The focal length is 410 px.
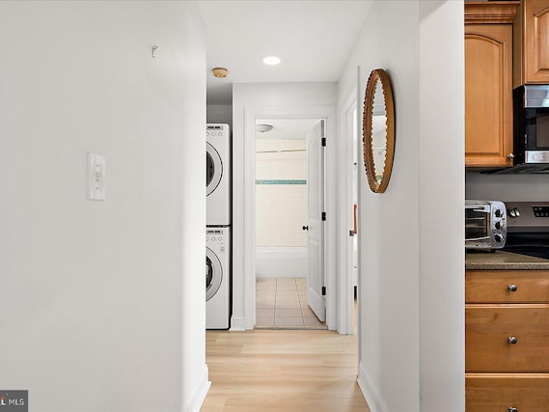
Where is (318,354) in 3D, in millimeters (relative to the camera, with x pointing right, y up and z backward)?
(353, -1184, -3252)

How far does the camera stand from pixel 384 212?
2172 millimetres

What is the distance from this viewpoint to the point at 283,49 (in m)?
3.13

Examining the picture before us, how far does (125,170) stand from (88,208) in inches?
11.6

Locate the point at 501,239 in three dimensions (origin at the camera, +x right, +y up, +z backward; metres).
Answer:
(1.18, -0.18, -2.14)

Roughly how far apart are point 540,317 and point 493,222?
1.68ft

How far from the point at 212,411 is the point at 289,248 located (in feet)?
15.5

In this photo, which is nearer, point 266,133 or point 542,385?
point 542,385

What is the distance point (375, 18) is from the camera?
234 centimetres

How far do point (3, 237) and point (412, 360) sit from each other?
1.54m

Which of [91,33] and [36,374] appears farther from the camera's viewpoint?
[91,33]

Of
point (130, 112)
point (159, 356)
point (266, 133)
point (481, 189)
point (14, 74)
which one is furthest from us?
point (266, 133)

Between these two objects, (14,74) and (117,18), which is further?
(117,18)

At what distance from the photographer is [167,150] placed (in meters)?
1.77

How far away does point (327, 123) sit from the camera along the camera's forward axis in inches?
156

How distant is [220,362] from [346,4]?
263 centimetres

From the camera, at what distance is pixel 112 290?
3.91 ft

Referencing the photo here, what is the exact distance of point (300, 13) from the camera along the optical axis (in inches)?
100.0

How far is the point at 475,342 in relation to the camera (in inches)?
73.0

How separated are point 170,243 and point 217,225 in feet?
6.98

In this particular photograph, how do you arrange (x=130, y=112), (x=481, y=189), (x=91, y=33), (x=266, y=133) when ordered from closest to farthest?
(x=91, y=33), (x=130, y=112), (x=481, y=189), (x=266, y=133)

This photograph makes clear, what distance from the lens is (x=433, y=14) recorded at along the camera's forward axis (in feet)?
5.24

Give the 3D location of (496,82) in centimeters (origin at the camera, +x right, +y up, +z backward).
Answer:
(123, 68, -227)
